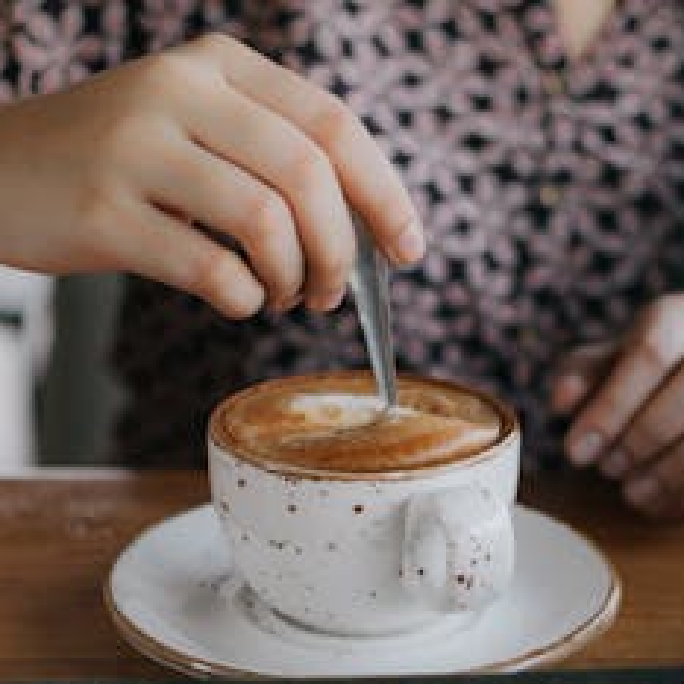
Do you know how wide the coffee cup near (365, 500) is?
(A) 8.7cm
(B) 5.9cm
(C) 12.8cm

(A)

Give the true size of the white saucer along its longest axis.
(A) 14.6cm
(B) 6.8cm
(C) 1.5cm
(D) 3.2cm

(A)

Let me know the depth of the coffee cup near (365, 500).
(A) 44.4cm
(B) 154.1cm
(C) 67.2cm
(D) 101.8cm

(C)

